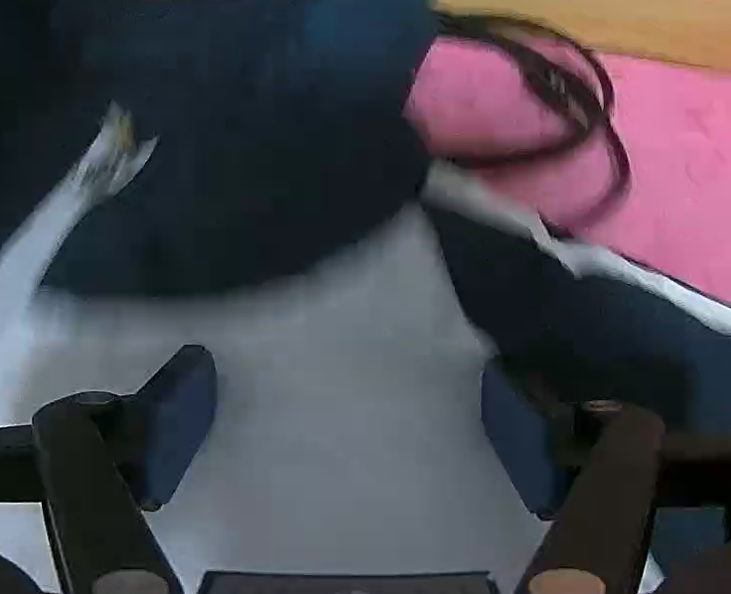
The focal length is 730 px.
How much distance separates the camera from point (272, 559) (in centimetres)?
13.5

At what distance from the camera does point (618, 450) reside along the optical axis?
0.286 feet

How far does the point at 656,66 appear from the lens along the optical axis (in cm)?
25.3

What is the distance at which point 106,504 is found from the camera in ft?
0.237

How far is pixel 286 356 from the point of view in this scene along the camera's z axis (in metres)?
0.166

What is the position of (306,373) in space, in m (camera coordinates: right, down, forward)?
(-0.013, 0.017, 0.163)

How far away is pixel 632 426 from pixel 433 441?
0.217 feet

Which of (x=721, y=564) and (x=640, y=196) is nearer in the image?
(x=721, y=564)

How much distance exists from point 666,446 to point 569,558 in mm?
34

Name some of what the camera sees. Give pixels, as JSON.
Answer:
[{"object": "dark collar", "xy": [158, 129]}]

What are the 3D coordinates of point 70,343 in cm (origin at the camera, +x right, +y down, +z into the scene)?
(-6.8, 1.2, 16.2)

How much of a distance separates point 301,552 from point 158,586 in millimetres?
82

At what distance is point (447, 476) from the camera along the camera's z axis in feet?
0.492

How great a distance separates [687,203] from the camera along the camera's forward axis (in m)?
0.213

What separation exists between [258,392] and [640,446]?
0.092m

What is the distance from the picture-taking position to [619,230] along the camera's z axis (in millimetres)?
204
